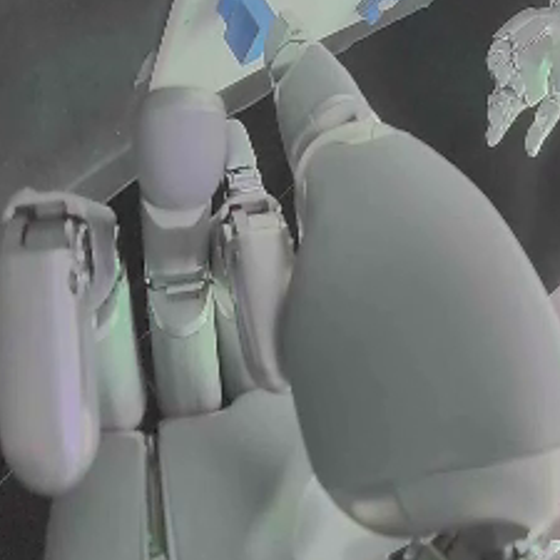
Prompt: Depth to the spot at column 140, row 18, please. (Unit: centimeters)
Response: 10.8

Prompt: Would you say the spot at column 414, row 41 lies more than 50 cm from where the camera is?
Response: yes

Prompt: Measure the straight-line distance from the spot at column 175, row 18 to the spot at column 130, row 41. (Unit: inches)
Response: 0.8

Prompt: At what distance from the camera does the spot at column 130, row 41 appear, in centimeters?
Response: 11.4

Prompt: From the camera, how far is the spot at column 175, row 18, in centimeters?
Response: 11.7

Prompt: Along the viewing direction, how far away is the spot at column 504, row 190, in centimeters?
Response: 99.4

